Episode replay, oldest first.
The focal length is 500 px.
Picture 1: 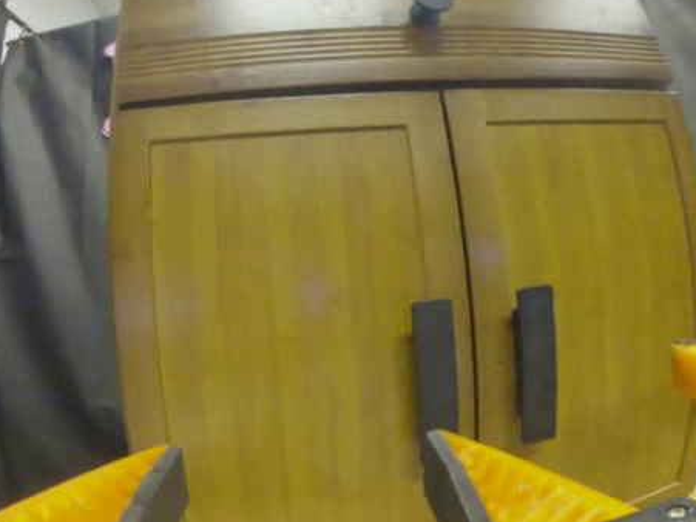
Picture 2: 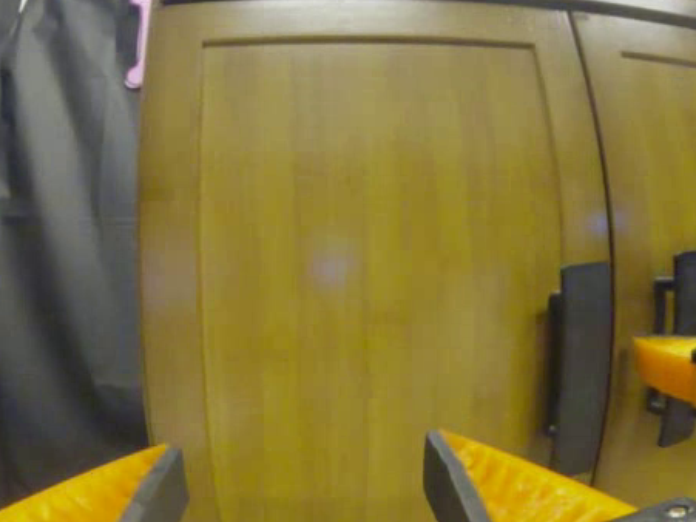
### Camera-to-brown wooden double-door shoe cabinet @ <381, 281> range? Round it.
0.25 m

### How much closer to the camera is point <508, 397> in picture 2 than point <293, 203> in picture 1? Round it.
0.10 m

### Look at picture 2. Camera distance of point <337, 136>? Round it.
0.24 m

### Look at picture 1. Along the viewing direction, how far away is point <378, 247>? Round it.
0.36 m

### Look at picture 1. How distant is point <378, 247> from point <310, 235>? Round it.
0.05 m

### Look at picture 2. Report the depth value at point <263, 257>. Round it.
0.24 m

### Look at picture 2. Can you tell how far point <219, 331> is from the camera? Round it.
0.24 m

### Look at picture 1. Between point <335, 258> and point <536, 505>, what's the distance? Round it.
0.27 m

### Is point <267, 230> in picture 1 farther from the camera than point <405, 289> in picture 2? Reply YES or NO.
YES

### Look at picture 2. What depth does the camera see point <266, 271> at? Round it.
0.24 m

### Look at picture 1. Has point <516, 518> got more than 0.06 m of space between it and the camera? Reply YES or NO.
YES

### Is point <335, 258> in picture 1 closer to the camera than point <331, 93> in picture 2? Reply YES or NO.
NO

